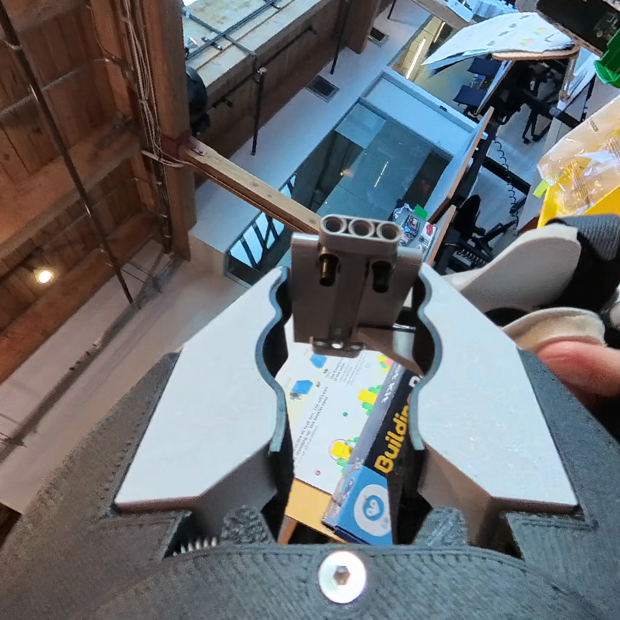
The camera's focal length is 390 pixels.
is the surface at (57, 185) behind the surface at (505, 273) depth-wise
yes
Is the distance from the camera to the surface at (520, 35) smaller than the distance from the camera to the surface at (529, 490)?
no
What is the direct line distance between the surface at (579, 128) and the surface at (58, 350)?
198.7 inches
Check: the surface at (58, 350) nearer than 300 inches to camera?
yes
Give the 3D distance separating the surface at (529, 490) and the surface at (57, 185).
149.8 inches
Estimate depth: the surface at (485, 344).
3.6 inches
